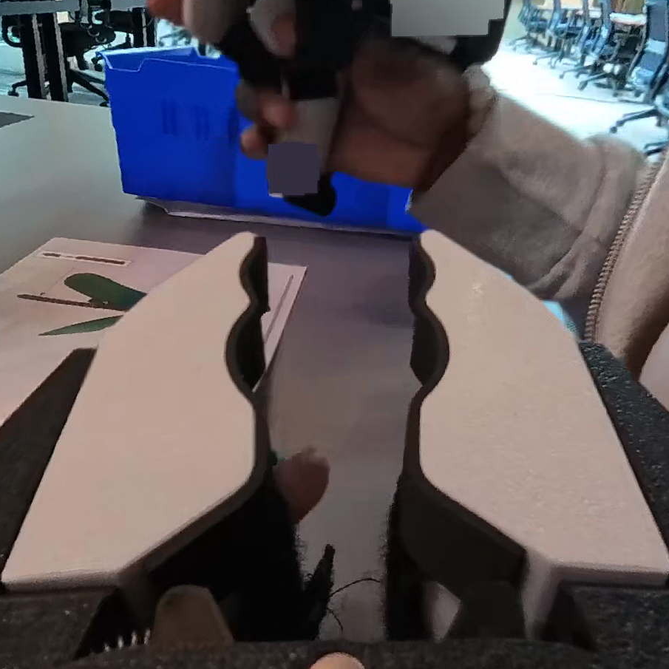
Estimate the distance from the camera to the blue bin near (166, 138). It's roughly 42.3 cm from the lens.
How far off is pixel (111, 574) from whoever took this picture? The depth is 6.6 cm.
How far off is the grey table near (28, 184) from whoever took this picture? Its depth is about 49.7 cm.
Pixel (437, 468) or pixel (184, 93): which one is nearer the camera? Pixel (437, 468) is in front.
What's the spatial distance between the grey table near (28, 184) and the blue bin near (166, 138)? approx 15.7 cm
